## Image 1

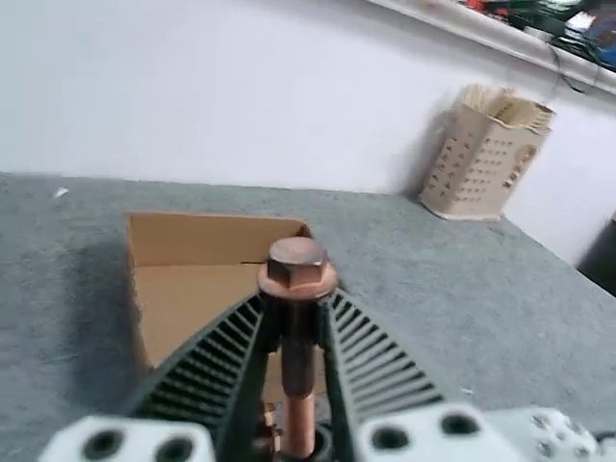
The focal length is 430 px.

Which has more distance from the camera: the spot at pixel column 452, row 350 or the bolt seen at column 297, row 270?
The spot at pixel column 452, row 350

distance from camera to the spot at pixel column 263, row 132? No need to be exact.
53 centimeters

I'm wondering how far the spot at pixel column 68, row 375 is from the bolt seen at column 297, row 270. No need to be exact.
22 centimeters

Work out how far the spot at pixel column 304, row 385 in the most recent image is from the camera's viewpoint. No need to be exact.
13 centimeters

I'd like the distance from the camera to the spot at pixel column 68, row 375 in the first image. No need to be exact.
26 centimeters

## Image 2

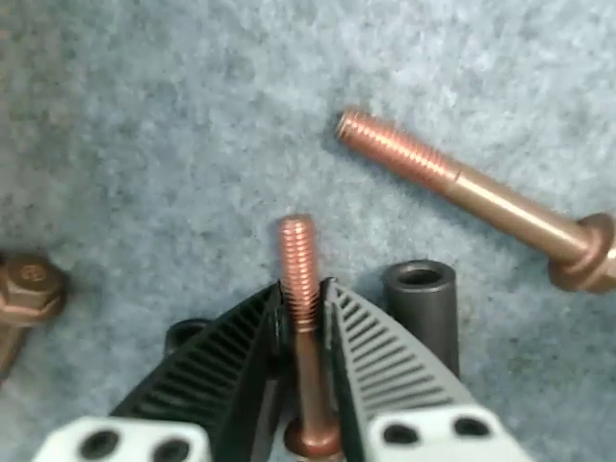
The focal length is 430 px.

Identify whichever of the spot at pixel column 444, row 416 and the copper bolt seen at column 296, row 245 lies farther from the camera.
The copper bolt seen at column 296, row 245

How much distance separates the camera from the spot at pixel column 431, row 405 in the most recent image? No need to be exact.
8 centimeters

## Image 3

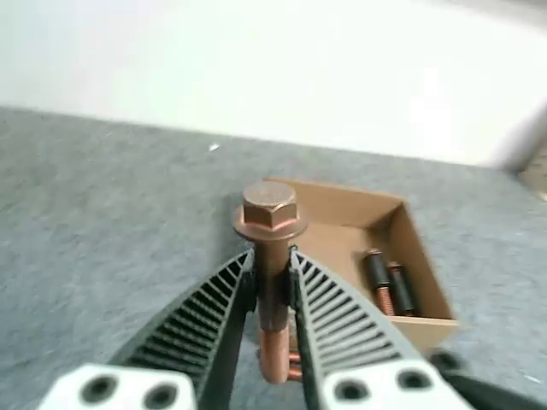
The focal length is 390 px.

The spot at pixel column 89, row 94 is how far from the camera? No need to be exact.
45 centimeters

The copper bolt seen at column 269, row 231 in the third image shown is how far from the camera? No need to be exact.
11 centimeters

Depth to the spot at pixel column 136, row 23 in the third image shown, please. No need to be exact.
41 centimeters

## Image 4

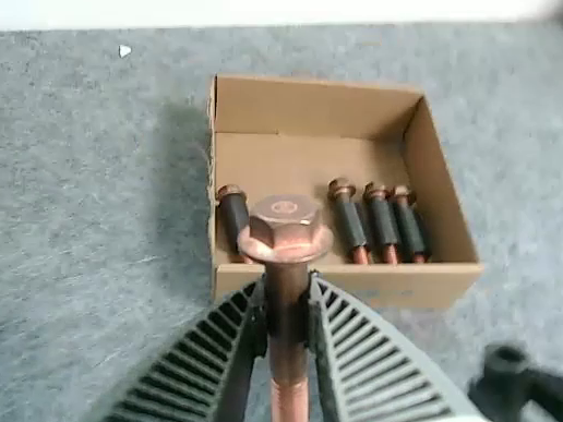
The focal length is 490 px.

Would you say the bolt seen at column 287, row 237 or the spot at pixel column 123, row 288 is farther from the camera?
The spot at pixel column 123, row 288

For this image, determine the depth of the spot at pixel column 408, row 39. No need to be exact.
49 centimeters

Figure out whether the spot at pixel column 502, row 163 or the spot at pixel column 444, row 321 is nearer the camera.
The spot at pixel column 444, row 321

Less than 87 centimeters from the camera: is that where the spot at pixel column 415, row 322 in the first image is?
Yes

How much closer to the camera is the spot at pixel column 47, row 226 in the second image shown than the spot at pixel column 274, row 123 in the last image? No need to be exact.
25 centimeters

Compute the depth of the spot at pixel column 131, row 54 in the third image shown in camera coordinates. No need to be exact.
43 centimeters

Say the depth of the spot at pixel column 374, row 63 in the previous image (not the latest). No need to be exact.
48 centimeters

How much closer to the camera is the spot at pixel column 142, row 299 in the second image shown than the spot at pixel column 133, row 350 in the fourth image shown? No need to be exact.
15 centimeters

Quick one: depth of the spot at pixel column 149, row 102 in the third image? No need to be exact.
47 centimeters

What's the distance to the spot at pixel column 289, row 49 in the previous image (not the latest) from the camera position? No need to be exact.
45 centimeters

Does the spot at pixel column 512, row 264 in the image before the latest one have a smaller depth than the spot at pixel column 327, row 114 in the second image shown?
No

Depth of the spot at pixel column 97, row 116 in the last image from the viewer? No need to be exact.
37 centimeters

